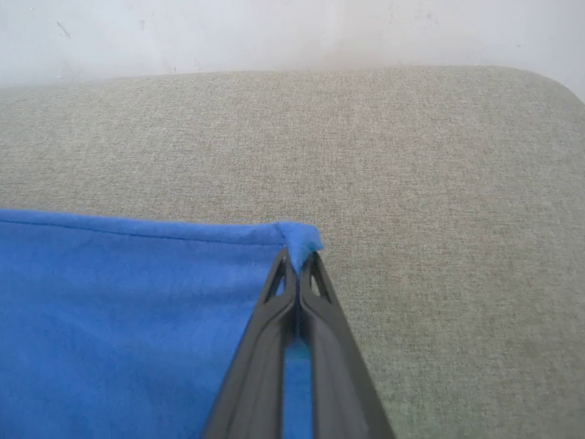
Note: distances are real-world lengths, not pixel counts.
- how far apart point (97, 171) and point (562, 384)
Tell me briefly.
- Looks like 31.0 centimeters.
- Could you estimate how far point (370, 198) is from the camera? Tell me briefly.
- Somewhere near 19.6 centimeters.
- Which of the two, point (95, 205) or point (403, 100), is further from the camera? Answer in a sentence.
- That would be point (403, 100).
- I'm wondering how far point (403, 100) is from point (329, 158). Tell me briefly.
- ~9.6 centimeters
- Roughly how far is point (370, 198) from point (95, 205) in the actual scene? Answer in a sentence.
- I get 18.3 centimeters.
